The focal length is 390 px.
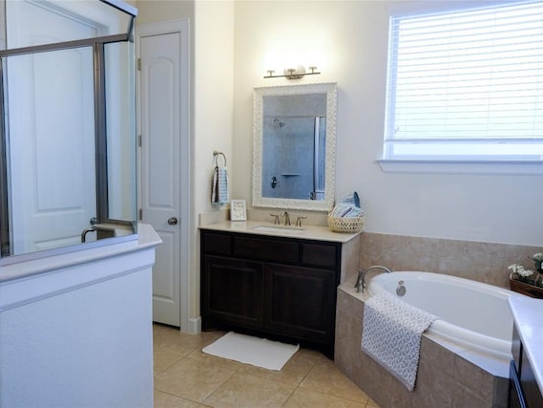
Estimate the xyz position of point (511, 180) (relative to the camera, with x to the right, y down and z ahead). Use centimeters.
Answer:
(166, -17, 268)

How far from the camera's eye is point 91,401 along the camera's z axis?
1428mm

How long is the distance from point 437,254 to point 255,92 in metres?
2.00

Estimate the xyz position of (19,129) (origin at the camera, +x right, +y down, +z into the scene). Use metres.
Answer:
(-1.14, -0.34, 1.77)

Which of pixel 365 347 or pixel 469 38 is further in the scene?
pixel 469 38

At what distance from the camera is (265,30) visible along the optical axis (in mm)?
3366

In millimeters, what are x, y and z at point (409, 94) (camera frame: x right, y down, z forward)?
(1055, -836, 2959)

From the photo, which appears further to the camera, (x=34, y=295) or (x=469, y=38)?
(x=469, y=38)

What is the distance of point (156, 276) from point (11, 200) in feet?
6.31

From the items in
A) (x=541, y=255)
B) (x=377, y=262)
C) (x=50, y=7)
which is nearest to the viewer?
(x=50, y=7)

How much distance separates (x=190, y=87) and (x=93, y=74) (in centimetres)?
108

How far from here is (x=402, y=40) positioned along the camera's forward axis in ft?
9.68

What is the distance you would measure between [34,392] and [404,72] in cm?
293

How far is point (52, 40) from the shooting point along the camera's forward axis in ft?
6.78

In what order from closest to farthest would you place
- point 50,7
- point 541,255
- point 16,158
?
point 16,158
point 50,7
point 541,255

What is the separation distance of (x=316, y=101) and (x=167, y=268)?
1824mm

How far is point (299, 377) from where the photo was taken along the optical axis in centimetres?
248

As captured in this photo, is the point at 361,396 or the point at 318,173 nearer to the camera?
the point at 361,396

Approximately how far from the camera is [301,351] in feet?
9.32

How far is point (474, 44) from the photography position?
276cm

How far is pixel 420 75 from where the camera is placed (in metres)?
2.92

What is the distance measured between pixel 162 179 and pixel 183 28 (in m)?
1.15

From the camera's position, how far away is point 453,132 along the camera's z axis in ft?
9.36
